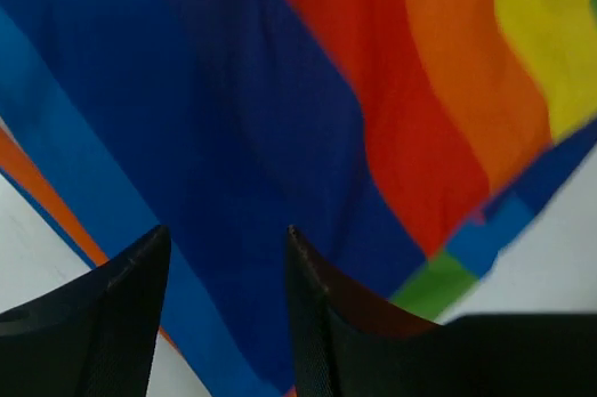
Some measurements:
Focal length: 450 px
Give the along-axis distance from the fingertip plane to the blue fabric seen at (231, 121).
Approximately 10.8 centimetres.
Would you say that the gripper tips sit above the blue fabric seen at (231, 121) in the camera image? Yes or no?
No.
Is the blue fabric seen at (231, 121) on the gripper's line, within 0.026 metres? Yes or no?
no
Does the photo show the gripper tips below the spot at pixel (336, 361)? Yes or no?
No.
